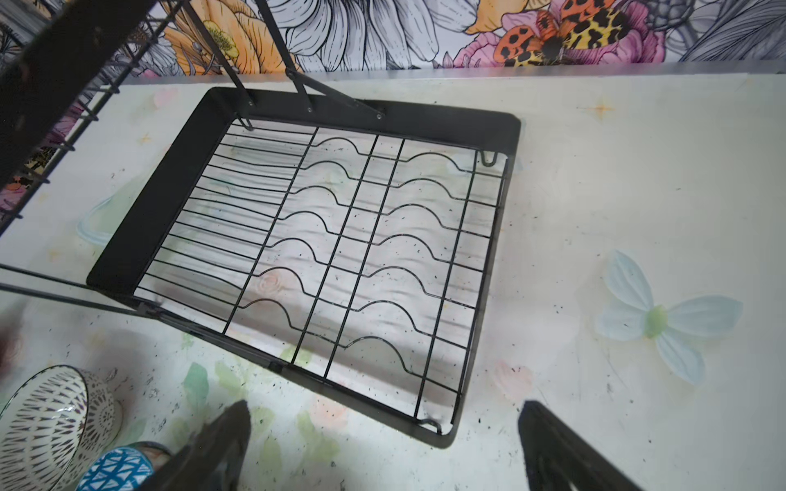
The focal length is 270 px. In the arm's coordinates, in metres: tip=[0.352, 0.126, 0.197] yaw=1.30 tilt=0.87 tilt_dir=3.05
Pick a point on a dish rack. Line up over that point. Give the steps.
Dish rack: pixel (304, 241)
Spot straight below the gripper: (421, 392)
Offset right in the image ≈ -0.124 m
Offset up in the image ≈ 0.148 m
Image right, in the arm's axes = (cos(yaw), sin(yaw)) = (cos(1.30), sin(1.30)) = (0.267, 0.964)
Image up, in the arm's axes = (-sin(yaw), cos(yaw)) = (-0.964, 0.267)
Move = offset right * image right + offset up * image up = -0.124 * (0.267, 0.964) + 0.148 * (-0.964, 0.267) = (-0.176, -0.080) m
New position = tip + move = (0.352, 0.126) + (-0.176, -0.080) = (0.176, 0.046) m
Distance to move = sqrt((-0.176)^2 + (-0.080)^2) = 0.193 m
Already lined up (within 0.02 m)? 0.193 >= 0.02, so no
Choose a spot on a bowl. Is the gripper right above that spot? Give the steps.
Bowl: pixel (61, 416)
Spot straight below the gripper: (421, 392)
Offset right in the image ≈ -0.404 m
Offset up in the image ≈ -0.024 m
Image right, in the arm's axes = (cos(yaw), sin(yaw)) = (cos(1.30), sin(1.30)) = (0.267, 0.964)
Image up, in the arm's axes = (-sin(yaw), cos(yaw)) = (-0.964, 0.267)
Move = offset right * image right + offset up * image up = -0.404 * (0.267, 0.964) + (-0.024) * (-0.964, 0.267) = (-0.085, -0.396) m
New position = tip + move = (0.352, 0.126) + (-0.085, -0.396) = (0.267, -0.270) m
Distance to move = sqrt((-0.085)^2 + (-0.396)^2) = 0.405 m
Lined up (within 0.02 m)? 0.405 >= 0.02, so no
